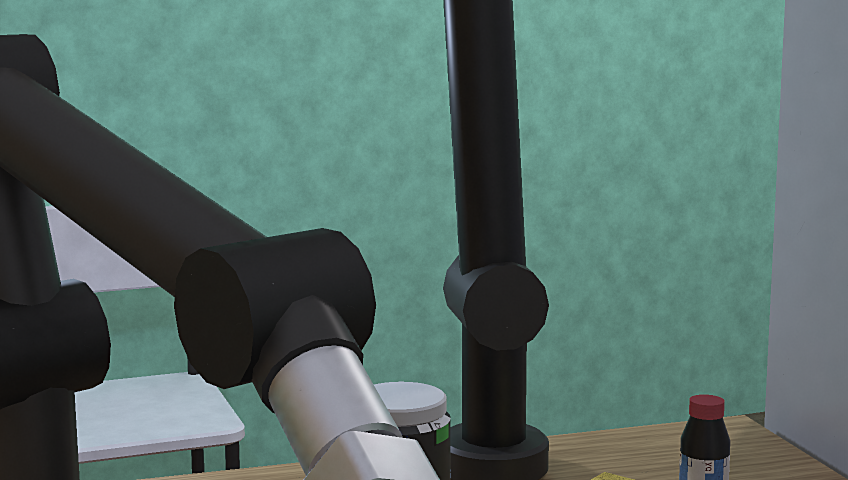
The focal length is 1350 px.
Prompt: How much deeper does point 516,315 sit in the image than point 160,211?
Response: The range offset of point 516,315 beyond point 160,211 is 0.30 m.

Prompt: How far off is point 160,211 from the bottle at 705,441?
Response: Between the bottle at 705,441 and point 160,211, the distance is 0.51 m.

Prompt: Could you check if the bottle at 705,441 is closer to the camera than 0.5 m? Answer yes or no.
Response: no

Prompt: Find the distance between point 92,295 and the camera.
Response: Along the camera's viewing axis, point 92,295 is 1.13 m out.

Prompt: what's the real distance point 516,315 to point 289,15
Response: The straight-line distance between point 516,315 and point 289,15 is 2.25 m.

Prompt: From where this photo was taken, how far away is point 541,420?
Response: Relative to the camera, point 541,420 sits at a depth of 3.85 m.

Prompt: Which one is closer to the lens, point 289,15 or point 168,202, in this image?
Response: Of point 289,15 and point 168,202, the camera is closer to point 168,202.

